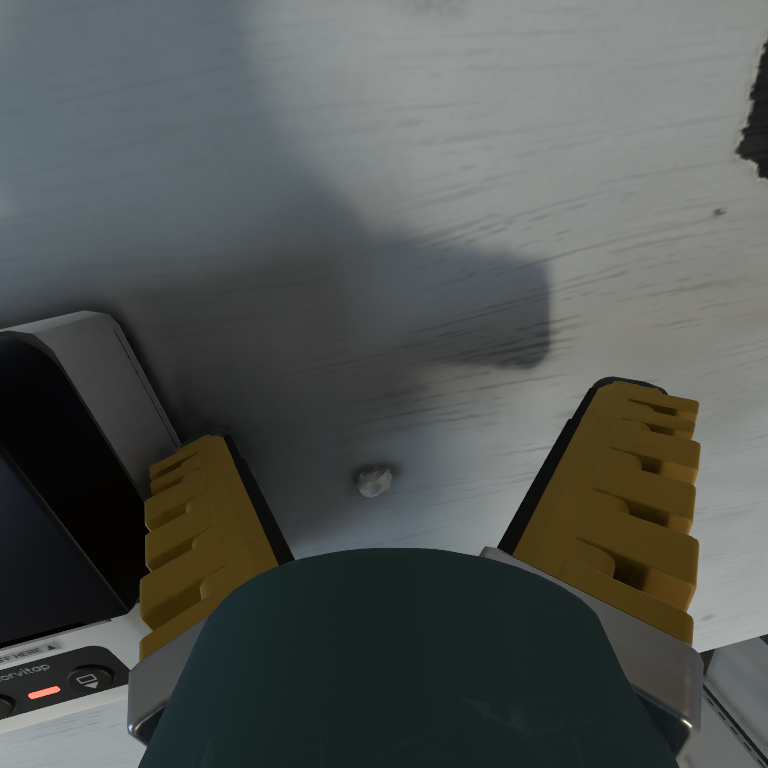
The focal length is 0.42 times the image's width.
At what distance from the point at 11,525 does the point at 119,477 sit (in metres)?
0.023

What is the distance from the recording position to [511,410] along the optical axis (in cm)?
15.0

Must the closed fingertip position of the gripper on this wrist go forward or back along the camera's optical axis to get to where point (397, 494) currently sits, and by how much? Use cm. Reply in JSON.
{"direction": "forward", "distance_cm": 4.2}

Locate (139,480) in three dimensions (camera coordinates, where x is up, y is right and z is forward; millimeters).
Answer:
(-29, -73, 102)

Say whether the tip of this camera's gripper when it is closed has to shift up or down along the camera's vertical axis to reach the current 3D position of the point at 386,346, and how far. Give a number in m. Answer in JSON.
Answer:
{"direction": "up", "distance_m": 0.034}

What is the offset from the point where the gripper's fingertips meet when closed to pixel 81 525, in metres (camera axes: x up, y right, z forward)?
(-0.013, -0.078, -0.036)

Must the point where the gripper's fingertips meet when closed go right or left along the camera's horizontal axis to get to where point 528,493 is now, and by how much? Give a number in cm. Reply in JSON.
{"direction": "right", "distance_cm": 2.3}

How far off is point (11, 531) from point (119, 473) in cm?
2.3

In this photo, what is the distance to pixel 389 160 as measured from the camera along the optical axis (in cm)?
10.9

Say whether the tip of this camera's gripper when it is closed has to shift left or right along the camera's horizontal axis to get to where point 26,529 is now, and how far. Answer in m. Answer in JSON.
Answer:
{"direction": "left", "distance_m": 0.085}

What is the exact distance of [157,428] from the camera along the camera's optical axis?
0.116 meters

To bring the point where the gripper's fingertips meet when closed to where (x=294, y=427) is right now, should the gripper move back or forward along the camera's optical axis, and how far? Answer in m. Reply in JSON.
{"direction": "forward", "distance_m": 0.022}

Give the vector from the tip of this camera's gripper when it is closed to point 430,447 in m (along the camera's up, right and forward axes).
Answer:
(-0.008, 0.014, 0.035)

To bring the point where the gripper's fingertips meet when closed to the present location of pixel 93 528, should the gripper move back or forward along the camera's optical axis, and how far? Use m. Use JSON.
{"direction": "back", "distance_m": 0.033}

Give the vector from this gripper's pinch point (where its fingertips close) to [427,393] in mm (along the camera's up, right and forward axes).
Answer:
(16, 11, 25)

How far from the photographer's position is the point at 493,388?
0.145 metres

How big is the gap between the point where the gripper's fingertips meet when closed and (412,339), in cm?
4.0

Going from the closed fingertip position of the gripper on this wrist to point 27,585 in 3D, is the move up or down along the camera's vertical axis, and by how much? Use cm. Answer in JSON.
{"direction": "down", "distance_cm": 2.7}

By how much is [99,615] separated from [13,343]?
7.0 centimetres

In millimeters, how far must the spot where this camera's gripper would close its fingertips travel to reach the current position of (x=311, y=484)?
56
